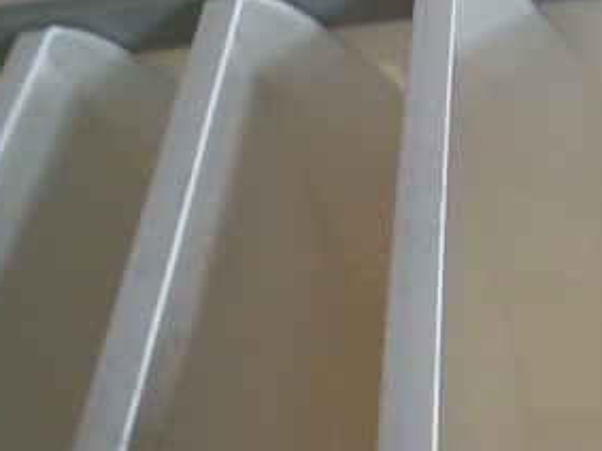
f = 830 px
1. how far away is point 71,264 from the camera in this shot
(in cm)
about 27.0 cm
2. Estimate the camera's range to point 445,145. (in cm)
about 20.4 cm
3. Check whether the distance from the camera to point 443,211 is below 40 cm.
yes
4. whats closer to the camera point 64,160 or point 252,415
point 252,415
